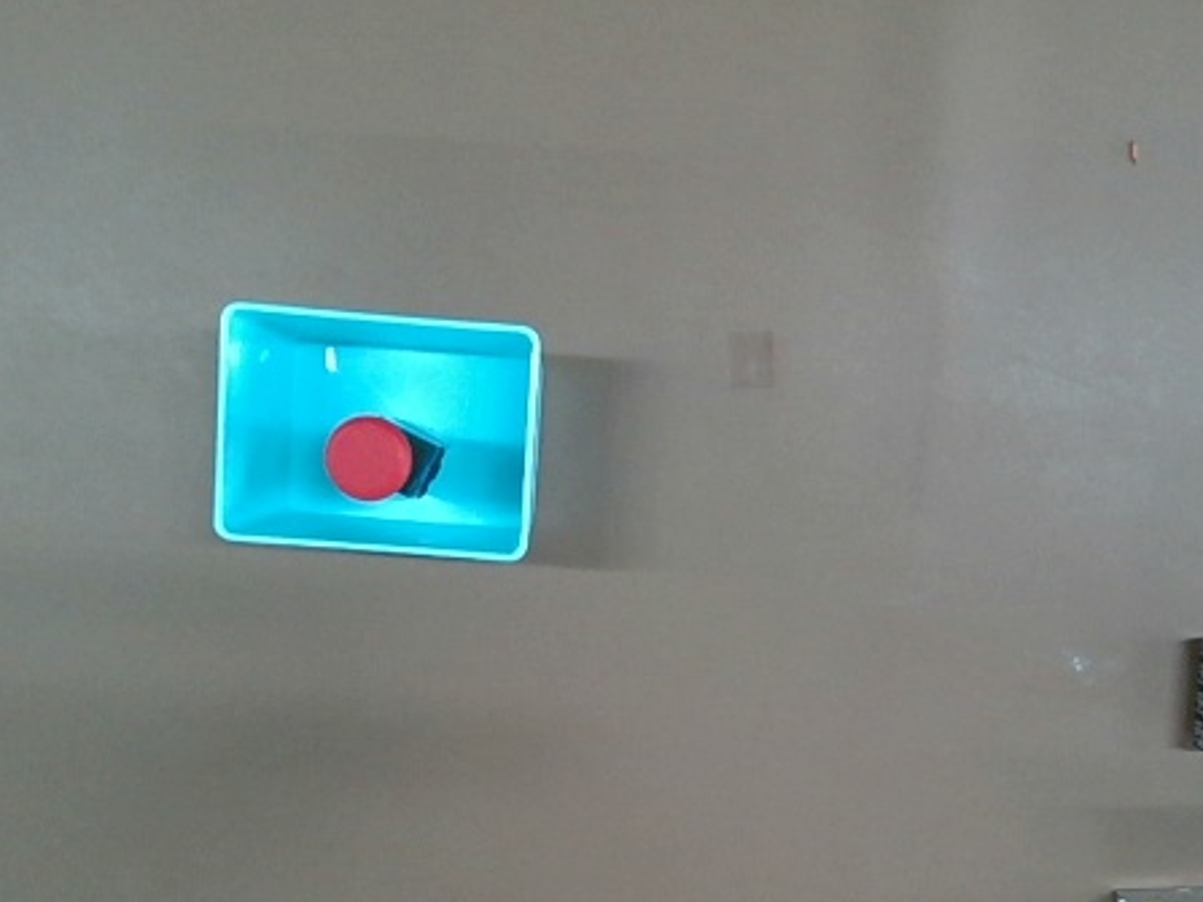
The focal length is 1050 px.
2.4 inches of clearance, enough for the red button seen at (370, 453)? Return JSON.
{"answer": true}
